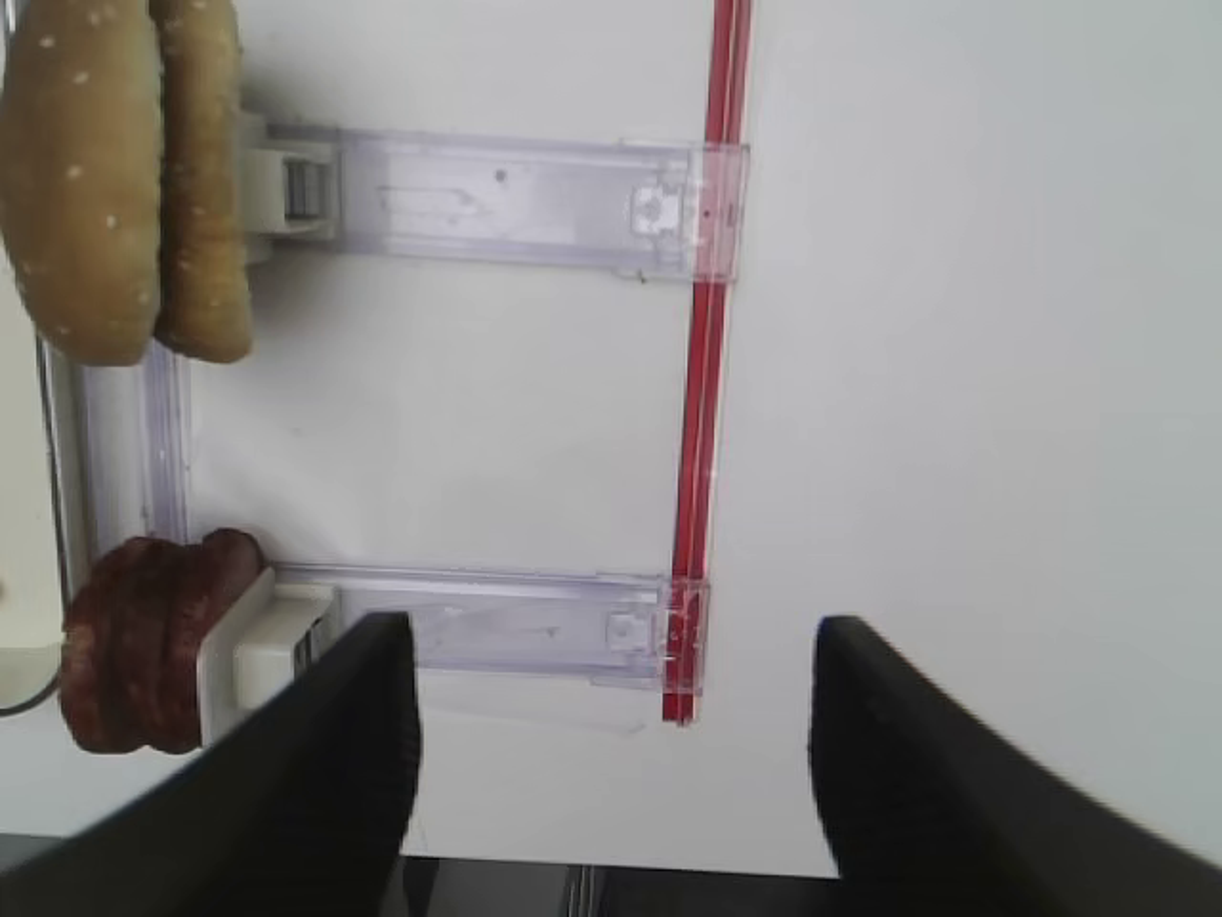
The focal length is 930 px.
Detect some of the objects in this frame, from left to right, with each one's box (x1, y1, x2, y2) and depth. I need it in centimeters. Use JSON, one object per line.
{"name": "toy burger bun", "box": [0, 0, 162, 365], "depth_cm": 17.3}
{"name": "brown toy meat patty", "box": [61, 529, 267, 755], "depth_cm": 24.2}
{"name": "toy burger bun", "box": [149, 0, 252, 363], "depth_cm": 20.6}
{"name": "white plastic clip", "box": [197, 569, 342, 747], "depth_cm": 26.5}
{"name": "white plastic clip", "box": [239, 113, 340, 264], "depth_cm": 23.3}
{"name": "clear plastic rail", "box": [269, 128, 748, 283], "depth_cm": 26.9}
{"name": "red tape strip", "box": [663, 0, 752, 724], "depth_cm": 29.4}

